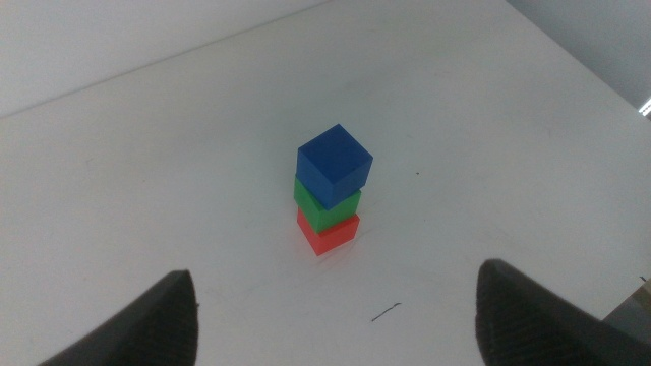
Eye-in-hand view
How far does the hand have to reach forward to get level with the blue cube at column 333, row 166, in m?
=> about 0.280m
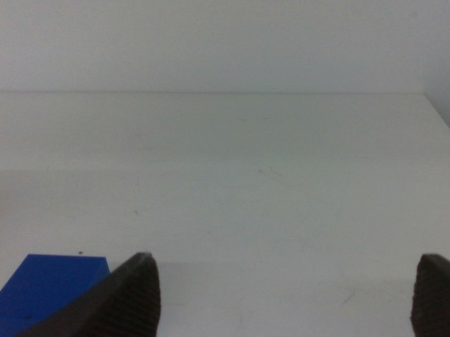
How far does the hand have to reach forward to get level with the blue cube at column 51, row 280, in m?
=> about 0.108m
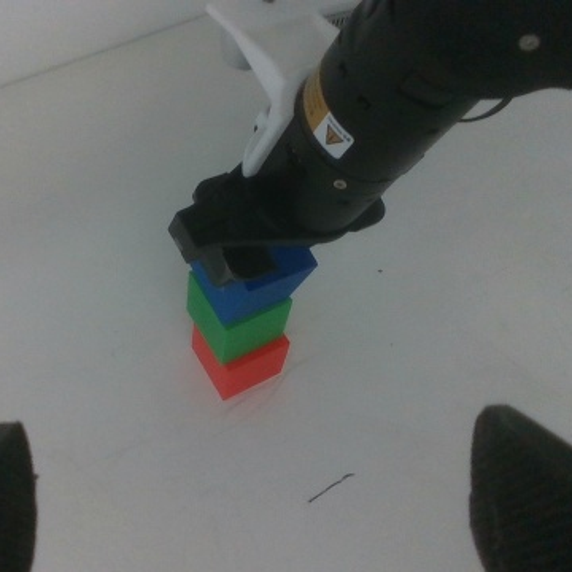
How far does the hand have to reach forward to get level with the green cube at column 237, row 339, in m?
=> about 0.311m
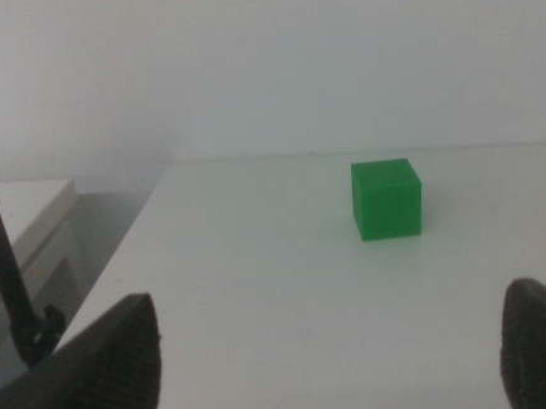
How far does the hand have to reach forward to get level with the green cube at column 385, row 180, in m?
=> about 0.335m
